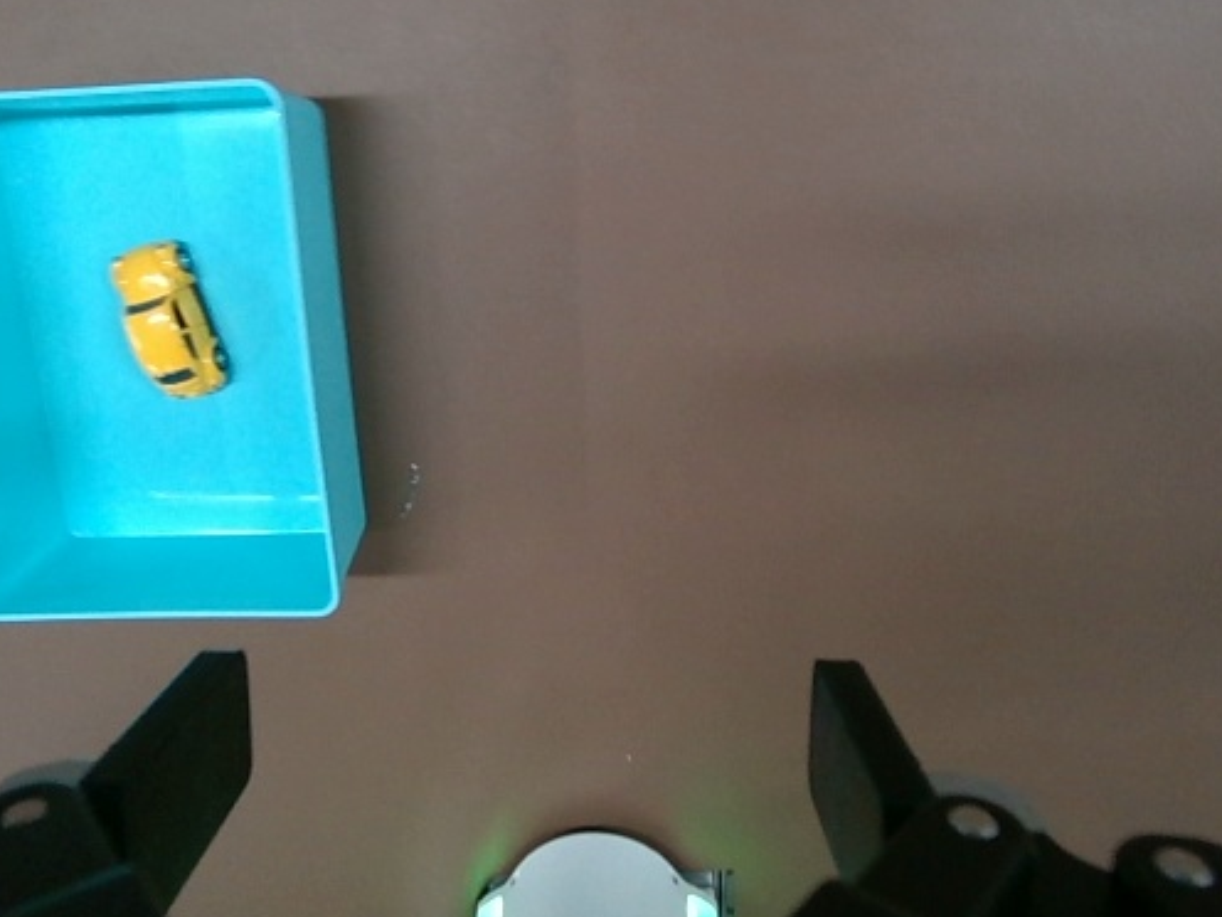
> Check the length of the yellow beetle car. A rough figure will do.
The overall length of the yellow beetle car works out to 0.10 m.
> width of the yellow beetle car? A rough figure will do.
The yellow beetle car is roughly 0.05 m across.
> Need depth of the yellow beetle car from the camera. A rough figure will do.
The estimated depth of the yellow beetle car from the camera is 0.63 m.
